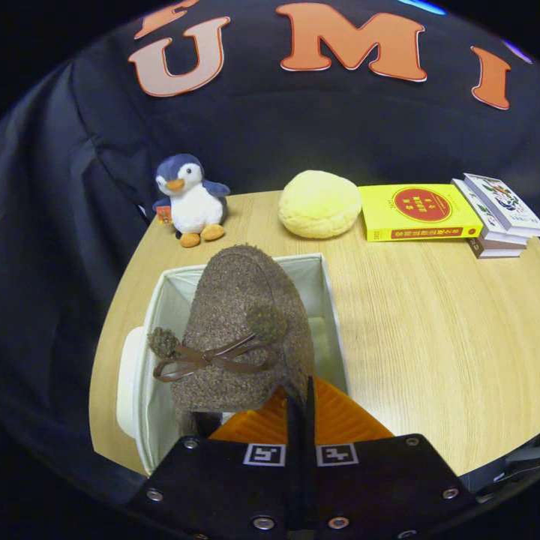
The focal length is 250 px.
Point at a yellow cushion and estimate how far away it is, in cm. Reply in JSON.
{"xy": [318, 203], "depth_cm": 42.1}
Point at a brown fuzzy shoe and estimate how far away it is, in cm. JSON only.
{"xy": [235, 329], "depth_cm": 12.5}
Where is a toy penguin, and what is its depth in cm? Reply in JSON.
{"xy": [188, 199], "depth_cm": 44.4}
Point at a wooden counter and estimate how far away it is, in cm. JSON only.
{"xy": [453, 329], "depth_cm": 35.1}
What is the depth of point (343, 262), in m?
0.461
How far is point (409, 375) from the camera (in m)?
0.310
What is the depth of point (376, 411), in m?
0.280
